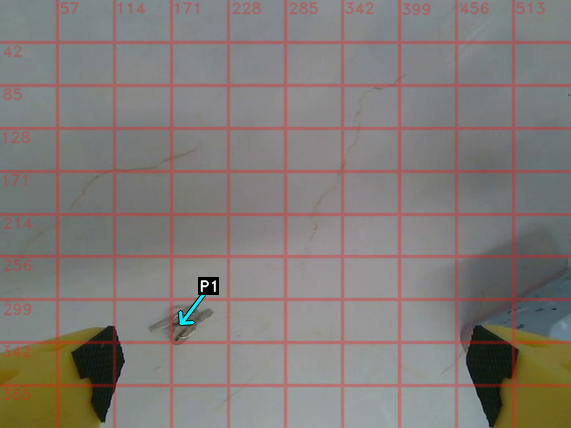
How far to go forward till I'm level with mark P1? 100 mm
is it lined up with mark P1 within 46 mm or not no
